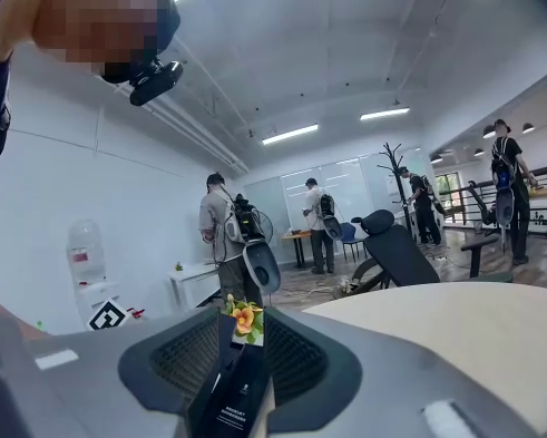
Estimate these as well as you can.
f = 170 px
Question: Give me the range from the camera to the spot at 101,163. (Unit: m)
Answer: 1.16m

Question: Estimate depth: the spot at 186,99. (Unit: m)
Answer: 2.46m

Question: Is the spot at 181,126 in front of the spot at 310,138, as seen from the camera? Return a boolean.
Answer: true

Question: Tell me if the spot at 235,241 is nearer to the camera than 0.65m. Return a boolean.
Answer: false

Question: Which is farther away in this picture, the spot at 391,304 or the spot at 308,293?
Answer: the spot at 308,293

